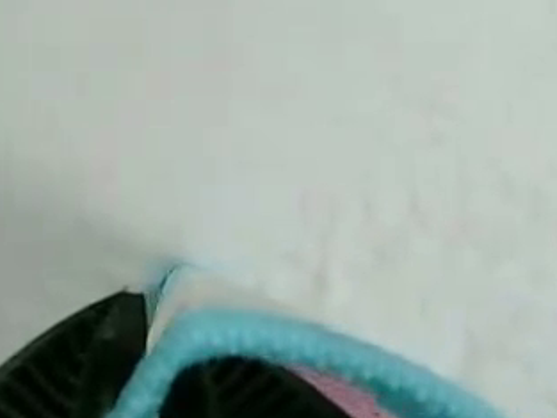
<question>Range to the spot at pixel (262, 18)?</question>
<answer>approximately 25 cm</answer>
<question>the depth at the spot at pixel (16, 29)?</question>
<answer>approximately 24 cm</answer>
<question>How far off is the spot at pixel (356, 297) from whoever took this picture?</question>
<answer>approximately 27 cm</answer>
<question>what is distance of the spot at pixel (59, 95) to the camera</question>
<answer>approximately 25 cm</answer>
